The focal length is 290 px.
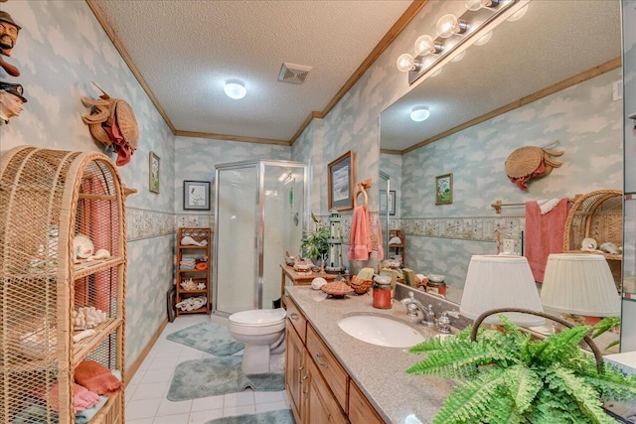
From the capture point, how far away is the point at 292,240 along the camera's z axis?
12.1 feet

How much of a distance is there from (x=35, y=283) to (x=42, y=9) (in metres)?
1.17

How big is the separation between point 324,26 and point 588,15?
1389mm

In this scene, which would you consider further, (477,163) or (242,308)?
(242,308)

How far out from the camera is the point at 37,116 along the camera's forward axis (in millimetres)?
1193

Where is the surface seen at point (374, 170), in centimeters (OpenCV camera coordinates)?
(40, -29, 203)

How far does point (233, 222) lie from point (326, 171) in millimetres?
1537

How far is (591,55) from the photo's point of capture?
83cm

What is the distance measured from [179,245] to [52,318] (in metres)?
3.10

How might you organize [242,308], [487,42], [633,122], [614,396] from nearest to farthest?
1. [614,396]
2. [633,122]
3. [487,42]
4. [242,308]

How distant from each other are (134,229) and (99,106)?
114 cm

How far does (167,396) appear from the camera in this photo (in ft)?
6.88

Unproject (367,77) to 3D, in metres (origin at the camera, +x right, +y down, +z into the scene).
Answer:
(0.38, -1.04, 2.23)

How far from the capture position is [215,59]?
88.4 inches

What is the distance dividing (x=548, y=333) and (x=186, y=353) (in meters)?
2.92

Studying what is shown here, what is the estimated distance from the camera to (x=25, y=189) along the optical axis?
899mm

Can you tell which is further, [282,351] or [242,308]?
[242,308]

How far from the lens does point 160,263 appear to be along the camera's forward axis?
10.8ft

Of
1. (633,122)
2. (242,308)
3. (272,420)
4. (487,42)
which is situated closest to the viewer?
(633,122)

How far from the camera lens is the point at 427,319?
1.31 m

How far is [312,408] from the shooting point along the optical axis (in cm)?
136

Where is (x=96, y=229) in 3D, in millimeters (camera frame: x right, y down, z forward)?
(-1043, 84, 1354)

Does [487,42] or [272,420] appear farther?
[272,420]
